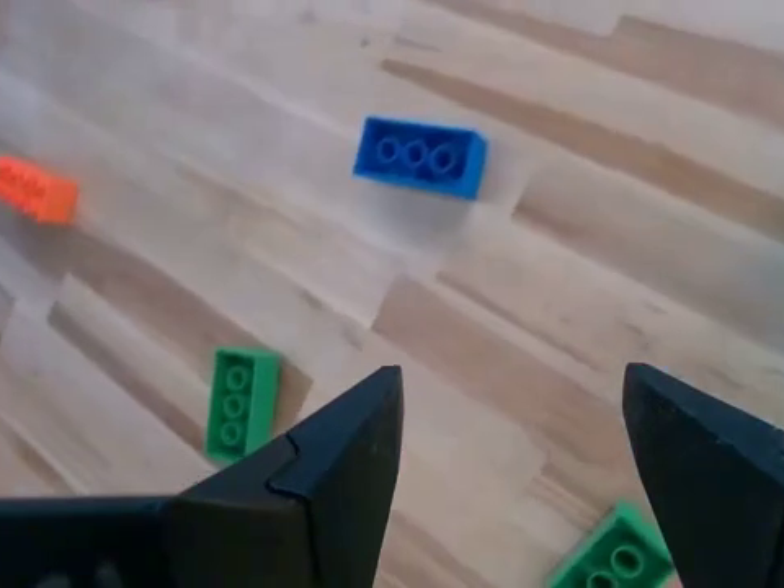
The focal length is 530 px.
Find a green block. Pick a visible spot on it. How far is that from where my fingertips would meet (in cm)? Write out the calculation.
Where the fingertips would meet: pixel (520, 385), depth ≈ 10.9 cm
Green block: pixel (239, 432), depth ≈ 30.5 cm
Ahead = object depth - fingertip depth = 30.5 - 10.9 = 19.6 cm
Right of the fingertips ≈ -14.3 cm
Down from the fingertips ≈ 6.0 cm
Straight-line distance = sqrt(ahead^2 + right^2 + down^2) = sqrt(19.6^2 + (-14.3)^2 + 6.0^2) = 25.0 cm
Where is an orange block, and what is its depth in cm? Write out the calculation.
Location: (40, 193)
Opposite edges: (23, 213), (43, 168)
Span in pixels = sqrt((43 - 23)^2 + (213 - 168)^2) = 49 px
Real span ≈ 3.5 cm
Depth = focal length * real span / span in pixels = 530 * 3.5 / 49 = 37.9 cm
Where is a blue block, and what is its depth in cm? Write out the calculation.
Location: (420, 155)
Opposite edges: (362, 142), (482, 167)
Span in pixels = sqrt((482 - 362)^2 + (167 - 142)^2) = 123 px
Real span ≈ 6.7 cm
Depth = focal length * real span / span in pixels = 530 * 6.7 / 123 = 28.9 cm
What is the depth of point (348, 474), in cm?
7.3
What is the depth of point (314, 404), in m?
0.311
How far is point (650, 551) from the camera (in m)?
0.233
